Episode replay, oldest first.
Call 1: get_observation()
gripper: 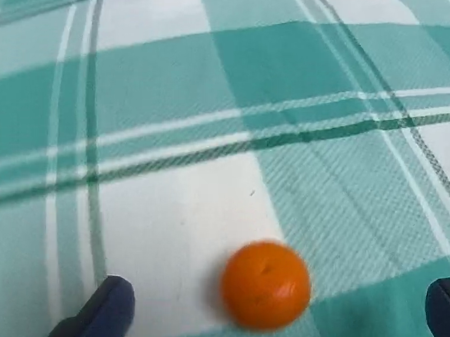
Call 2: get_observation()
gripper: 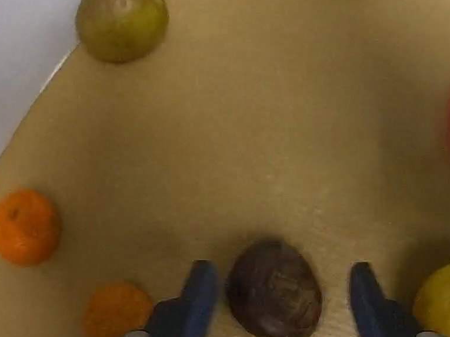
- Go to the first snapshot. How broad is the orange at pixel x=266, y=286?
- 3.2 centimetres
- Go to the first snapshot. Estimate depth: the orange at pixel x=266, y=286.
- 11.7 centimetres
